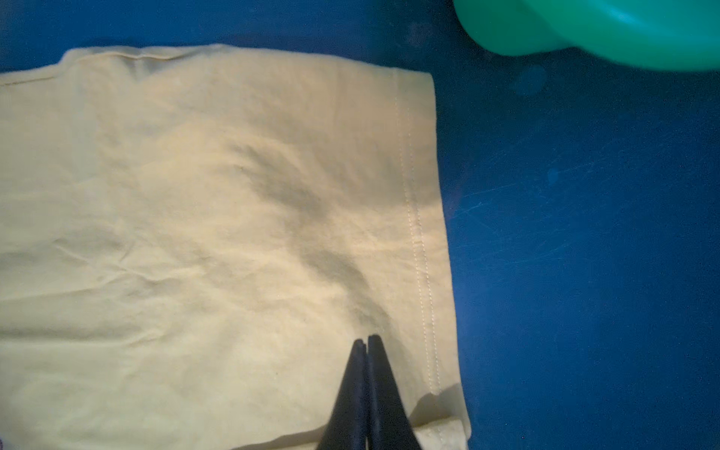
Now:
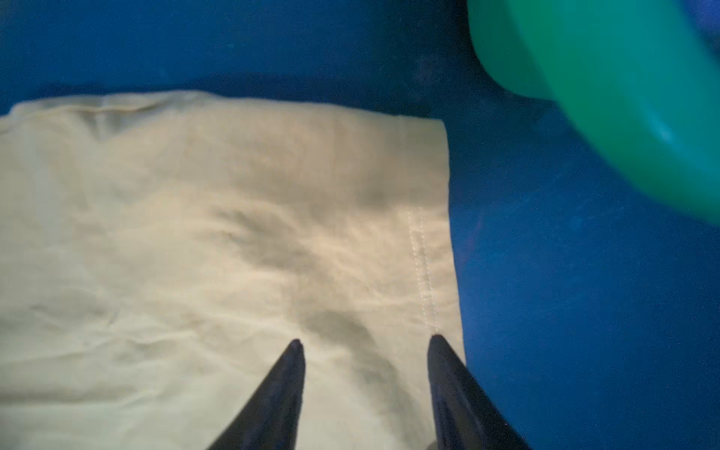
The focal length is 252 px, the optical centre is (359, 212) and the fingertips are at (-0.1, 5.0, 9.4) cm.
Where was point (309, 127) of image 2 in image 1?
[315, 74]
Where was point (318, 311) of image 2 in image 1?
[317, 249]
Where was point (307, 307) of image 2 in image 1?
[307, 244]
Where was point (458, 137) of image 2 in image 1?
[444, 95]
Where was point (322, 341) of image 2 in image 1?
[320, 278]
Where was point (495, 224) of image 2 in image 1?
[479, 175]
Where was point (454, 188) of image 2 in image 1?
[441, 140]
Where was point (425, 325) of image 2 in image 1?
[416, 271]
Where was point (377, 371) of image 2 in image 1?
[371, 315]
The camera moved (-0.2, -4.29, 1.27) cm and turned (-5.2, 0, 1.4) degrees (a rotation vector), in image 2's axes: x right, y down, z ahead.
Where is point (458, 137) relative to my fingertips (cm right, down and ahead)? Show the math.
Same point in image 1: (444, 95)
Lens distortion: small
Corrected for the turn = (444, 95) rotated by (5.2, 0, -1.4) degrees = (445, 64)
Shift in y = 64 − 137 = -73 px
Pixels from centre = 64 − 212 = -148 px
Depth = (focal length × move down − pixels from centre × move ahead) / shift = (252 × (-4.29) − (-148) × 1.27) / (-73) = (-1081.08 − (-187.96)) / (-73) = -893.12 / (-73) = 12.2 cm
Right of the camera ≈ 4.8 cm
Down from the camera ≈ -3.4 cm
From the fingertips = (right, down, depth) − fingertips = (4.8, -3.4, 12.2) − (-0.1, 5.0, 9.4) = (4.9, -8.4, 2.8) cm
Between the fingers? no
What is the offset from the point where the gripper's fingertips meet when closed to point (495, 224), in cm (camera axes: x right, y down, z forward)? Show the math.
Same point in image 1: (479, 175)
Lens distortion: small
Corrected for the turn = (479, 175) rotated by (5.2, 0, -1.4) degrees = (480, 148)
Shift in y = 148 − 224 = -76 px
Pixels from centre = 148 − 212 = -64 px
Depth = (focal length × move down − pixels from centre × move ahead) / shift = (252 × (-4.29) − (-64) × 1.27) / (-76) = (-1081.08 − (-81.28)) / (-76) = -999.8 / (-76) = 13.2 cm
Right of the camera = (x − centre x) × depth / focal length = (495 − 359) × 13.2 / 252 = 7.1 cm
Down from the camera = (y − centre y) × depth / focal length = (224 − 212) × 13.2 / 252 = 0.6 cm
From the fingertips = (right, down, depth) − fingertips = (7.1, 0.6, 13.2) − (-0.1, 5.0, 9.4) = (7.2, -4.4, 3.8) cm
Between the fingers? no
